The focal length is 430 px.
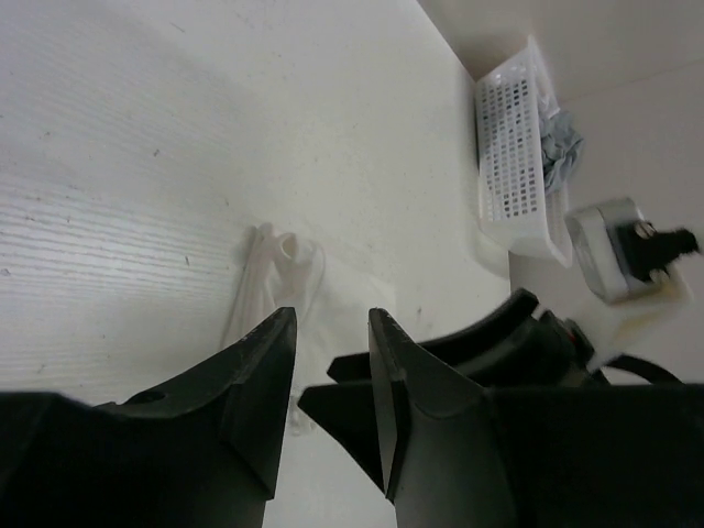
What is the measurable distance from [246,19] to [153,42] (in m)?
0.091

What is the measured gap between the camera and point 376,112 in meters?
0.459

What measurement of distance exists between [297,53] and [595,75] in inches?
26.80

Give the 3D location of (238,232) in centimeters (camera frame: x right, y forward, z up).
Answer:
(-7.1, 29.0, 2.5)

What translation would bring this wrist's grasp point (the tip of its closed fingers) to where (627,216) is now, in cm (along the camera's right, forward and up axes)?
(11.9, 2.2, 3.8)

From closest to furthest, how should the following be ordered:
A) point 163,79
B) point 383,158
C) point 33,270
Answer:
point 33,270 → point 163,79 → point 383,158

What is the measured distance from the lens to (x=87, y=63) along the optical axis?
0.220 m

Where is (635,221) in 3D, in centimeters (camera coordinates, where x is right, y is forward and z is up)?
(11.7, 17.0, 1.9)

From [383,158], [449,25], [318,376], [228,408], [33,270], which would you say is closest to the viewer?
[228,408]

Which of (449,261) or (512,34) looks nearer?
(449,261)

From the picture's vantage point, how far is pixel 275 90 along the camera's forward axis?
1.095 feet

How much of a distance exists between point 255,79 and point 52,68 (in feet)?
0.463

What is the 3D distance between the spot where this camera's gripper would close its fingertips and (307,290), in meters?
0.188

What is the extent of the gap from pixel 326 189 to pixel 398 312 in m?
0.159

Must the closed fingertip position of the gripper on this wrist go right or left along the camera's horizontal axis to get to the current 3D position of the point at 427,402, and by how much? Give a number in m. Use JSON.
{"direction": "right", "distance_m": 0.018}

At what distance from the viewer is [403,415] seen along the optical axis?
0.073m

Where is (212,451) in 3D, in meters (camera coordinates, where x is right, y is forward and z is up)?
(-0.020, 0.064, -0.027)

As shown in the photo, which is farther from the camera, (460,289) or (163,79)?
(460,289)

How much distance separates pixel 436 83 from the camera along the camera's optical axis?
604 millimetres

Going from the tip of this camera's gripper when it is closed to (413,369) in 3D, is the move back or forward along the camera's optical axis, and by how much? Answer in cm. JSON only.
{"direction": "back", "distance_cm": 6.0}

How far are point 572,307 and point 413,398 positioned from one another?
0.827m

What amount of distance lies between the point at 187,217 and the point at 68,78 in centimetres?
9.0

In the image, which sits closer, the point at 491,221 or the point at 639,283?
the point at 639,283

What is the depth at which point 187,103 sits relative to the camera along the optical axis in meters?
0.267

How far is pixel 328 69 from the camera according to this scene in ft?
1.295

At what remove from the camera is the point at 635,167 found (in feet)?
2.513

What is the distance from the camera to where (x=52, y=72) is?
0.206 metres
